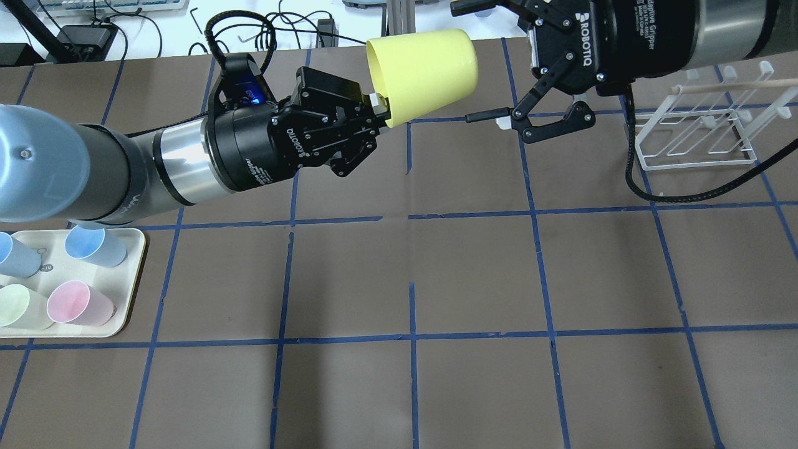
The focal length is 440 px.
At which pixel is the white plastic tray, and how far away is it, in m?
(57, 265), 0.877 m
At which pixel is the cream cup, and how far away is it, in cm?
(20, 307), 78.9 cm
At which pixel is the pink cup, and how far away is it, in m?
(72, 302), 0.806 m
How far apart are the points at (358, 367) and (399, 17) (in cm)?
75.2
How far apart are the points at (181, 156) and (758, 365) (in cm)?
92.6
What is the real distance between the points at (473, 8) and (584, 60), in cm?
10.2
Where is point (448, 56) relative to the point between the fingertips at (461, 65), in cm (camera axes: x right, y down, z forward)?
-1.3, 0.1, -2.2
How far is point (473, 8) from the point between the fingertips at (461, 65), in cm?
4.6
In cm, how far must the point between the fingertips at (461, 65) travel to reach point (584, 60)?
10.0
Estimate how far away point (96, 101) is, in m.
1.059
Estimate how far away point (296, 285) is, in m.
0.838
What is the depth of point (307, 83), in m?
0.359
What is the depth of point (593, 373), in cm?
74.3
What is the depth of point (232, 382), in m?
0.769
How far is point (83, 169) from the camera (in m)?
0.310
